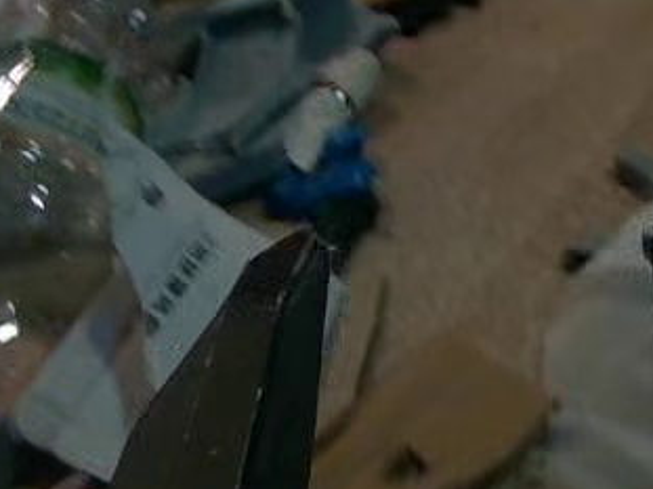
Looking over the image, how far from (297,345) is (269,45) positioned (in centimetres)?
27.1

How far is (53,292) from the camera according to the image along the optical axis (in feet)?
0.812

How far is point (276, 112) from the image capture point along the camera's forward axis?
0.330 meters

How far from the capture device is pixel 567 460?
224mm

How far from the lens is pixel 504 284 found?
27.3cm

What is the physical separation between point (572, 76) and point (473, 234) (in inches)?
4.88

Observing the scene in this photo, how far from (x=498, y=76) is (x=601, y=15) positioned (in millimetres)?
90

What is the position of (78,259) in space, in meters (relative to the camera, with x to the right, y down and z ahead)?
(-0.068, 0.003, 0.250)

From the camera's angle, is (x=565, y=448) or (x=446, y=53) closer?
(x=565, y=448)

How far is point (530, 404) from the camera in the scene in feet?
0.758

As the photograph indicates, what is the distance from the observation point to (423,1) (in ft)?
1.389

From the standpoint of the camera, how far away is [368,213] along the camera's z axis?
0.295 m

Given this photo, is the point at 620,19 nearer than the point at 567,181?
No

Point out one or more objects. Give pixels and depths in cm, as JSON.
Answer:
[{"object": "cardboard scrap", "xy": [431, 454], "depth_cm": 22.2}]

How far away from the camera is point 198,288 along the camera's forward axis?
0.767 feet

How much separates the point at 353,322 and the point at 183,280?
5.6cm

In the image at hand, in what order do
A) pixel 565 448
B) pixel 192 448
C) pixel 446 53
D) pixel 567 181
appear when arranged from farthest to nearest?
1. pixel 446 53
2. pixel 567 181
3. pixel 565 448
4. pixel 192 448

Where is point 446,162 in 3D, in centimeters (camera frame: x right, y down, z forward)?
(4.6, -3.1, 32.4)
